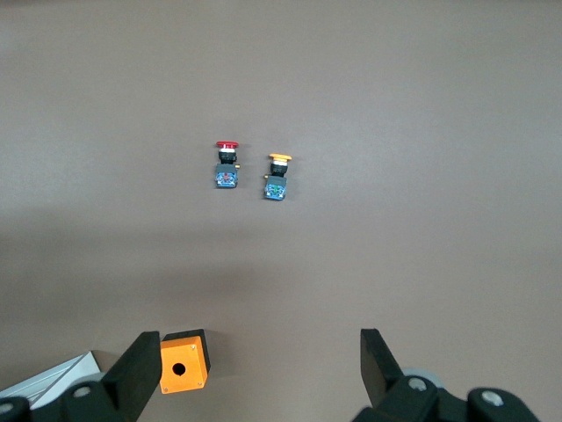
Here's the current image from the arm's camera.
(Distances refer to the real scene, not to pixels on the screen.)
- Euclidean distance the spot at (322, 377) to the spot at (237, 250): 11in.
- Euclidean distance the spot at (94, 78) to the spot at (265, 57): 12in.
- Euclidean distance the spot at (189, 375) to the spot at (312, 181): 15in.
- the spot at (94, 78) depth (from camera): 23in.
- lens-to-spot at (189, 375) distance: 22in.
